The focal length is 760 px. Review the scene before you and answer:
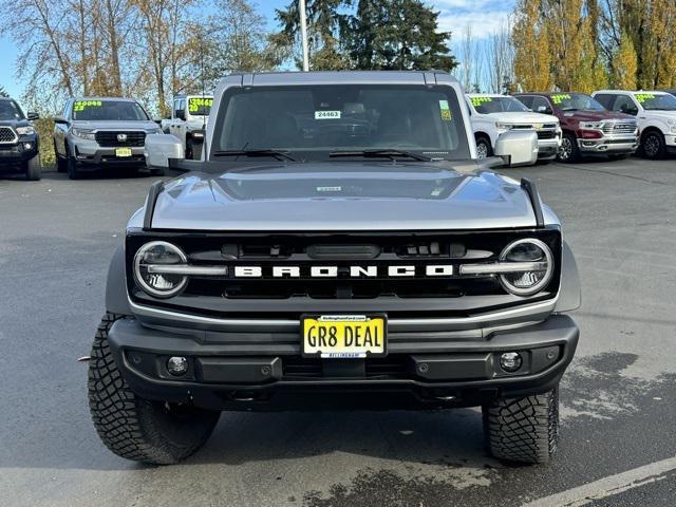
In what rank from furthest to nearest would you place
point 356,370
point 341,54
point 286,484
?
1. point 341,54
2. point 286,484
3. point 356,370

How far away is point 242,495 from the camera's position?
128 inches

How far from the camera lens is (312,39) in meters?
41.2

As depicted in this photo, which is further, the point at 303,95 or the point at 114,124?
the point at 114,124

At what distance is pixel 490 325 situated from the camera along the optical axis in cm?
282

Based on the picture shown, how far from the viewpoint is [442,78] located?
470 centimetres

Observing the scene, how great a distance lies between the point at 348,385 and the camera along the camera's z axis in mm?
2812

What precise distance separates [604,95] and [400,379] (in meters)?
20.7

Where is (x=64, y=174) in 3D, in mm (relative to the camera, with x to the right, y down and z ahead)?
(-7054, -2033, 19547)

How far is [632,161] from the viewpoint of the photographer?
65.7 ft

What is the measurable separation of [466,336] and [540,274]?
1.31 feet

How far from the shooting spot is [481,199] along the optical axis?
3113 millimetres

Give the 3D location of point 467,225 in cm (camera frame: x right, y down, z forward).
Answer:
(48, -10, 282)

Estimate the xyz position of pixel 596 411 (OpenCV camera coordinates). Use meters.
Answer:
(1.41, 0.86, 4.12)

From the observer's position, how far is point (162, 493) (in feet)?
10.7

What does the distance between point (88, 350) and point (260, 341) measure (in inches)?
114

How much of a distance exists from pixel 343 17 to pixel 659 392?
42.5m

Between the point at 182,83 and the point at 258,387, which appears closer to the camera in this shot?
the point at 258,387

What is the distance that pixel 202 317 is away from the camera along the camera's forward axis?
283cm

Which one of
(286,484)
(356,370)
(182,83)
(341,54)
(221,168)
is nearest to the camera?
(356,370)

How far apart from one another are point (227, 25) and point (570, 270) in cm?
2788

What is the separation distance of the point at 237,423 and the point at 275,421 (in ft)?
0.67
